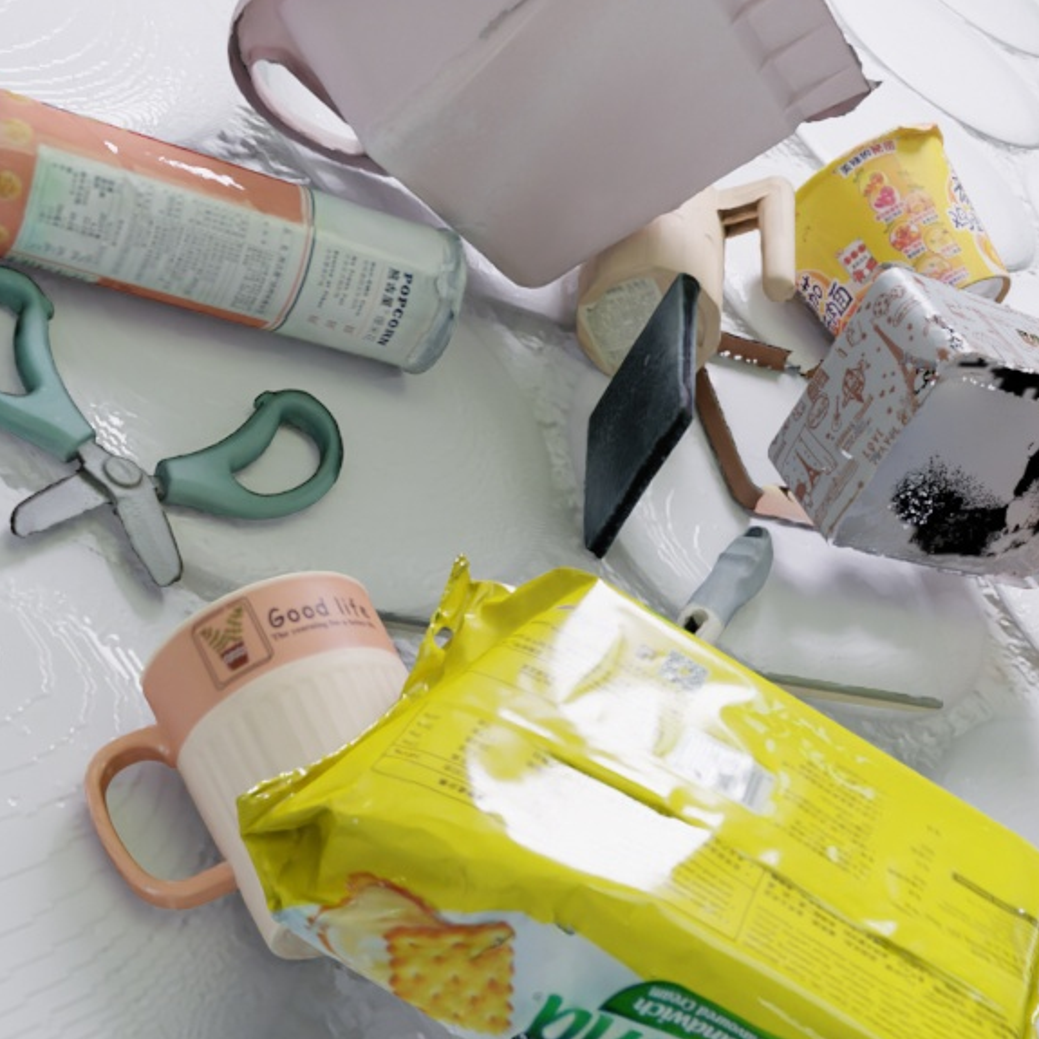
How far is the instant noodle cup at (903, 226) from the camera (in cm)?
104.9
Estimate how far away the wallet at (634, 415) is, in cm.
79.9
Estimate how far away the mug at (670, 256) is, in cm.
90.7
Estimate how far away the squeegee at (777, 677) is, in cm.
74.8
